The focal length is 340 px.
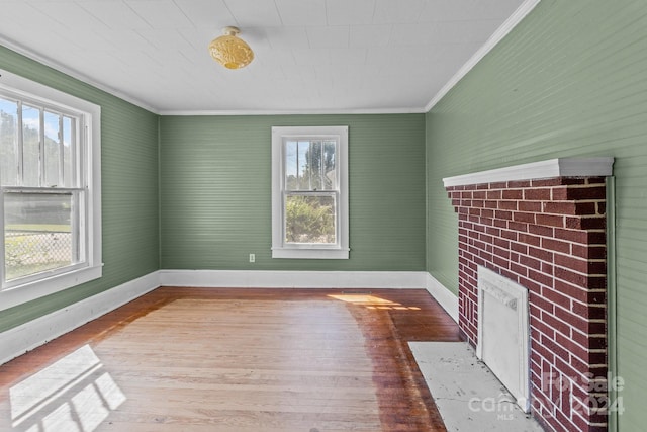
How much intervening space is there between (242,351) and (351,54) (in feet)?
9.13

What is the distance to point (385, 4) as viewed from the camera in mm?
2281

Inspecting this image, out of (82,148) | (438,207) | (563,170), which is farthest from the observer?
(438,207)

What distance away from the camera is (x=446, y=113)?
403 cm

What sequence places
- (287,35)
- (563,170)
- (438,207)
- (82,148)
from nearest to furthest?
(563,170) → (287,35) → (82,148) → (438,207)

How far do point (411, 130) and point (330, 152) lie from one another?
122 centimetres

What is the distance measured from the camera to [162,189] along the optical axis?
203 inches

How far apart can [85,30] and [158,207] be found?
9.52ft

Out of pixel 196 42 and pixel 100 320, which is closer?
pixel 196 42

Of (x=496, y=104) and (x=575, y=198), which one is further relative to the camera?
(x=496, y=104)

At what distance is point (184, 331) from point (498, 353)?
9.31 feet

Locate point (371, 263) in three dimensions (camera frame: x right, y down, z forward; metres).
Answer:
(0.70, 0.70, 5.04)

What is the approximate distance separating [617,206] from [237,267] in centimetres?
450

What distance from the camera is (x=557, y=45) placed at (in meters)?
1.99

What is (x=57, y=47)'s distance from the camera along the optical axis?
2.89m

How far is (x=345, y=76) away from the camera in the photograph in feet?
11.7

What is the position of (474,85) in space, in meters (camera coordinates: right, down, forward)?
(1.41, -1.22, 3.21)

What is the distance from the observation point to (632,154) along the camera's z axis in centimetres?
149

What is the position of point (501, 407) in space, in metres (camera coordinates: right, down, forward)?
(1.14, 1.22, 2.20)

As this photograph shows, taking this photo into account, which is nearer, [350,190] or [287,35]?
[287,35]

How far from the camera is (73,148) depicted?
363 cm

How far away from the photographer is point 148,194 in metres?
4.88

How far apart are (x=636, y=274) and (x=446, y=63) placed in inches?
97.4
